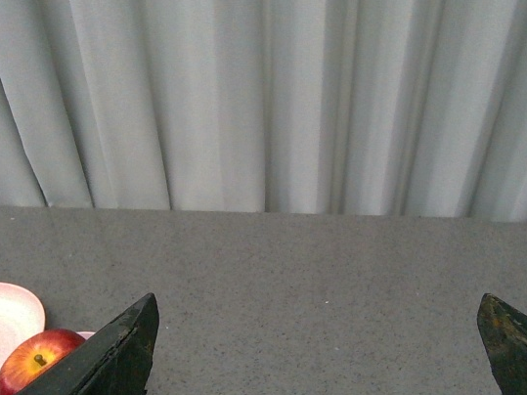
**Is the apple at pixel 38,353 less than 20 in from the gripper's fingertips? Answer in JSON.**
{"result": true}

